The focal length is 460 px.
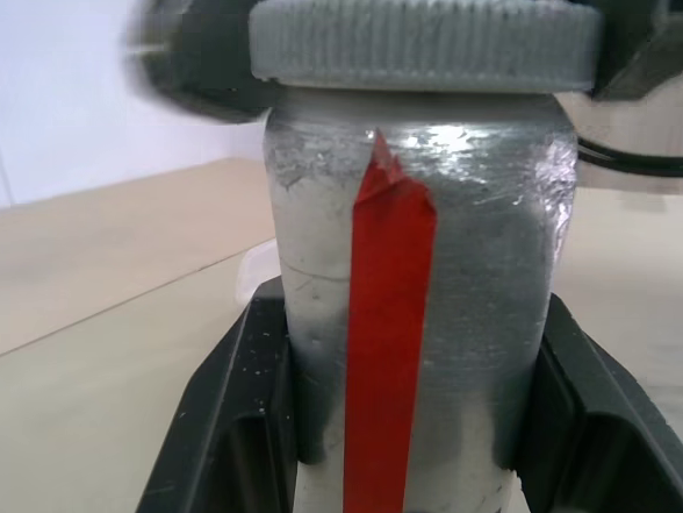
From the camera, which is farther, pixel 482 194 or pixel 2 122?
pixel 2 122

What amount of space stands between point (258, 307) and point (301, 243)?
0.063 feet

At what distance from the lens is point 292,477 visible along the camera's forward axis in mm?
69

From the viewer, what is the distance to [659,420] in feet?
0.192

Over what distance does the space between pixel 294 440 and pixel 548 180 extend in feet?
0.175

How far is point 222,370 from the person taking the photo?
2.58 inches

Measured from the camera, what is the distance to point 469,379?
0.062 meters

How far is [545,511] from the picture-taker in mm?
66

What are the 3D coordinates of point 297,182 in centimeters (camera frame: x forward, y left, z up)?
(6.0, 0.6, 1.0)

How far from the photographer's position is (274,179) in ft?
0.209

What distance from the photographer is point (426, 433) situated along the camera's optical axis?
2.56 inches

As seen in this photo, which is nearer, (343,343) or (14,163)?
(343,343)

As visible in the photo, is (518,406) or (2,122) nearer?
(518,406)

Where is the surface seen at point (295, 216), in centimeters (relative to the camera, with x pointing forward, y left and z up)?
(6.2, 0.6, 0.5)

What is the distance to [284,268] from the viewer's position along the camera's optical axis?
0.220ft

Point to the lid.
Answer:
[426, 41]

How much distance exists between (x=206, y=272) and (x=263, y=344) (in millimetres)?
298

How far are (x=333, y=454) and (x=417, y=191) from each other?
0.140 ft
